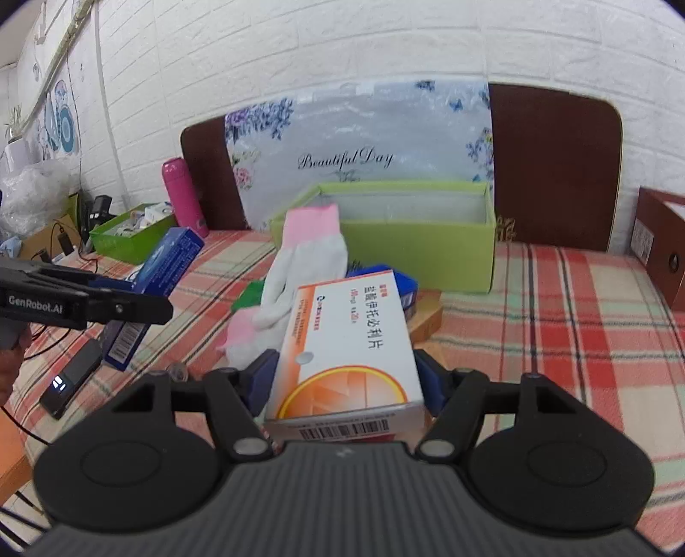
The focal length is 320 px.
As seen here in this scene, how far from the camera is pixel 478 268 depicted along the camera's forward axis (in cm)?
33.2

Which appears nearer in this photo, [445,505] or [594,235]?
[445,505]

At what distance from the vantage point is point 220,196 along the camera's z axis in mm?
652

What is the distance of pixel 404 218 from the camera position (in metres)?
0.493

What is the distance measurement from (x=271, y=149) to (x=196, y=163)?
0.747 ft

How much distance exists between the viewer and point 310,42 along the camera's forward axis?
429 millimetres

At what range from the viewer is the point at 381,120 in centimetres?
44.3

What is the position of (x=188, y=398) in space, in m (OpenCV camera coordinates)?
(-0.045, 0.035, 0.080)

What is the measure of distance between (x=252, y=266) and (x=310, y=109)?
277 mm

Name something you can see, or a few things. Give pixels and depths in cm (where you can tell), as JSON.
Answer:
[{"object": "brown box", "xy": [662, 244]}, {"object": "pink bottle", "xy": [182, 197], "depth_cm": 62.3}, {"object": "open light-green box", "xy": [420, 249], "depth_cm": 34.3}, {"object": "green tray", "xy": [135, 240], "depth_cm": 57.7}]

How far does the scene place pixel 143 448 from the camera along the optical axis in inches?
1.87

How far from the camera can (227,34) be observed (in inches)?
18.26

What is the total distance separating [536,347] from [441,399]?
237mm

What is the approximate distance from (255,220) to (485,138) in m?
0.468

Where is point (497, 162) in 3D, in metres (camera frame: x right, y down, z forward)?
(0.225, -0.167, 0.404)

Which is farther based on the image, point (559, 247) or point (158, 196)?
point (158, 196)

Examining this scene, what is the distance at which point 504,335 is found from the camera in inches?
11.55

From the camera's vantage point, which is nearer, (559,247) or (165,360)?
(165,360)
